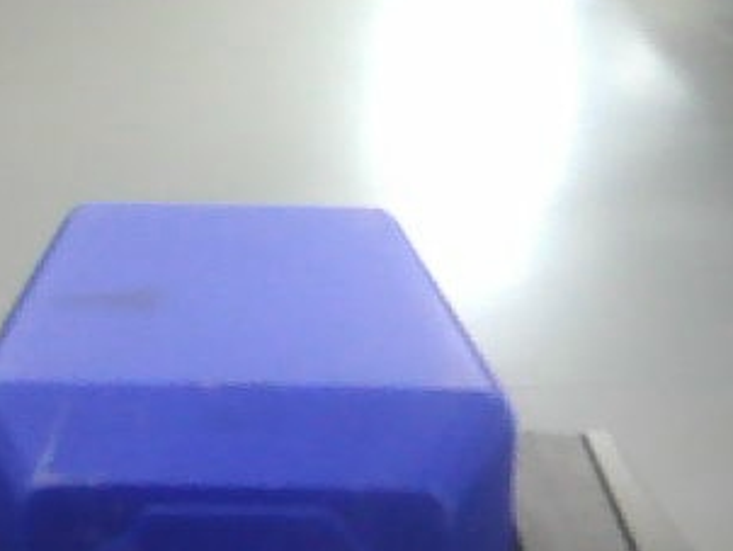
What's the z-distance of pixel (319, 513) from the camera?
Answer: 0.3 feet
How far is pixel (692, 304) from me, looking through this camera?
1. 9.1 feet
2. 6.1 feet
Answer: 2
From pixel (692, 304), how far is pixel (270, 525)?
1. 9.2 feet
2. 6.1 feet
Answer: 2
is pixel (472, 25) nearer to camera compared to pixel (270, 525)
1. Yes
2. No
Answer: 2
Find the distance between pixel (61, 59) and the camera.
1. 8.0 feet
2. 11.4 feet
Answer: 1
